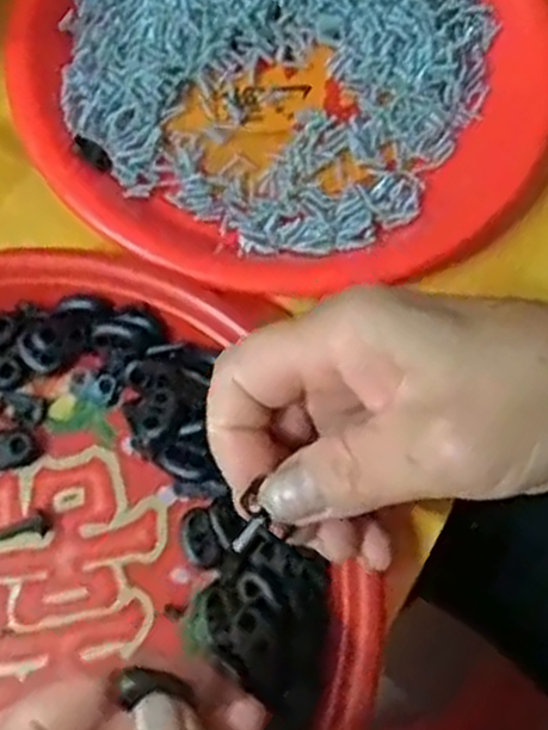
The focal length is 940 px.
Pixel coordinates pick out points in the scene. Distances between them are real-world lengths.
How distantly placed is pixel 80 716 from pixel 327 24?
0.296 meters

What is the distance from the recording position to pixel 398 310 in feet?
0.817

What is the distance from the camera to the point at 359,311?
9.86 inches

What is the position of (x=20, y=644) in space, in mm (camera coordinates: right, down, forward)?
(-87, 95, 330)

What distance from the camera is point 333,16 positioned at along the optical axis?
0.405 m

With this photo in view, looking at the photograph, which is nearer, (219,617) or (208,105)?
(219,617)

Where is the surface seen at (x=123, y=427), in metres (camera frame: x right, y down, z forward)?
(-0.056, 0.023, 0.352)

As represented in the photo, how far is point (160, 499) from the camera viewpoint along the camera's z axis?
347 millimetres

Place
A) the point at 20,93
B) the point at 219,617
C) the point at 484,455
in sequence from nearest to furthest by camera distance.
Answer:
the point at 484,455 < the point at 219,617 < the point at 20,93

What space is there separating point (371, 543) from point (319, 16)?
241mm

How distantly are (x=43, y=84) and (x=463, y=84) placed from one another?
0.181 metres

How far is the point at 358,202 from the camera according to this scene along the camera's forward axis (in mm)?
383

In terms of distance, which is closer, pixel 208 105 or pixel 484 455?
pixel 484 455

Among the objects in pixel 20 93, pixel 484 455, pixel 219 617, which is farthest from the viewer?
pixel 20 93

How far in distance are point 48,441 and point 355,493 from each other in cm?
14.5

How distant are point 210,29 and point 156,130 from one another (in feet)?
0.171

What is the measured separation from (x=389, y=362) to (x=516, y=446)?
3.8 cm

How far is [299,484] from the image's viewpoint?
260mm

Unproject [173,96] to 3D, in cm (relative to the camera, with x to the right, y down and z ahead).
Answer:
(-4.3, -11.6, 39.5)

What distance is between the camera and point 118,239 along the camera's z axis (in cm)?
35.6

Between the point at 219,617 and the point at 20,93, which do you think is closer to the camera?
the point at 219,617

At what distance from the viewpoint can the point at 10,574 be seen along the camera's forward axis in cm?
33.7

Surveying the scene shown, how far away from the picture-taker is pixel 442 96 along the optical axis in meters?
0.399
